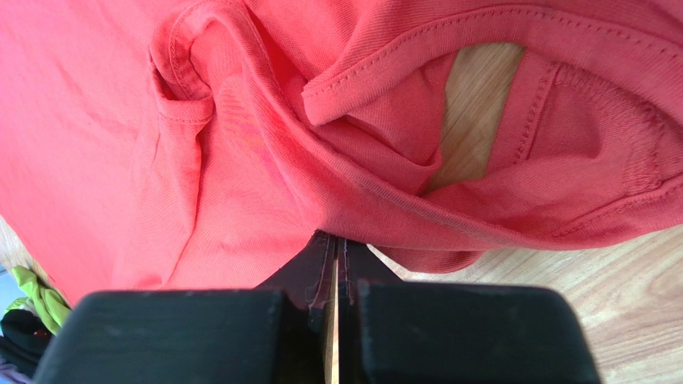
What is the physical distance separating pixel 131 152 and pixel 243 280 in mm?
117

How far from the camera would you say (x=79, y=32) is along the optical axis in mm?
215

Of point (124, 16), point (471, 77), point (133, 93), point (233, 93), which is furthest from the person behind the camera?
point (133, 93)

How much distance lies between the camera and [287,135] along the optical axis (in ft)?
0.412

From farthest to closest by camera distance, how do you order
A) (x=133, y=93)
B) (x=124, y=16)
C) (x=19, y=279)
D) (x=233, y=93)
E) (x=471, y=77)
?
1. (x=19, y=279)
2. (x=133, y=93)
3. (x=124, y=16)
4. (x=233, y=93)
5. (x=471, y=77)

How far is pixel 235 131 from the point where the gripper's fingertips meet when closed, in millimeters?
69

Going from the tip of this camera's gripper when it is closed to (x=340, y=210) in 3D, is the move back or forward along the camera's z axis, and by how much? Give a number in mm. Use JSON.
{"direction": "back", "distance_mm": 32}

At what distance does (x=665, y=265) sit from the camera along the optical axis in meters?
0.096

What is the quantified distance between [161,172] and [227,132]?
0.076 metres

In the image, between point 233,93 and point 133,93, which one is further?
point 133,93

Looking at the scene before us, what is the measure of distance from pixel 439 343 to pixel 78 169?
0.355m

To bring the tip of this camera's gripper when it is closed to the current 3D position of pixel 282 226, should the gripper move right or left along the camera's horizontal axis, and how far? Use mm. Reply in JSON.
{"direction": "left", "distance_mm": 27}

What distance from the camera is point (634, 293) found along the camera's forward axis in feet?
0.336

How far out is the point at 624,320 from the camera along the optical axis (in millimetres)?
107

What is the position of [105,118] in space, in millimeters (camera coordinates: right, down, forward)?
(-160, -50, 235)

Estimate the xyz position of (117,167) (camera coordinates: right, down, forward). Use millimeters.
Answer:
(-164, -17, 255)

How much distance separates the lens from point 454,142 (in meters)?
0.115

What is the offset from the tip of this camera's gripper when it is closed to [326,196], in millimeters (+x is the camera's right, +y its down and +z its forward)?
(-3, -15, -31)

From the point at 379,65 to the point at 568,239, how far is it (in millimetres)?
77

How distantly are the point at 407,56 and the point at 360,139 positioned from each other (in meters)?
0.031

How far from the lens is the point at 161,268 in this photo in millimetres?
274

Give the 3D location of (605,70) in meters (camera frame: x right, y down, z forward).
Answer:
(0.068, -0.030, 0.085)

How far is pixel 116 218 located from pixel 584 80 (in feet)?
1.073

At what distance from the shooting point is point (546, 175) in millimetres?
100

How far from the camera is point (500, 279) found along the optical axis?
0.409 feet

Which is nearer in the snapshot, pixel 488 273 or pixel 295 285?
pixel 295 285
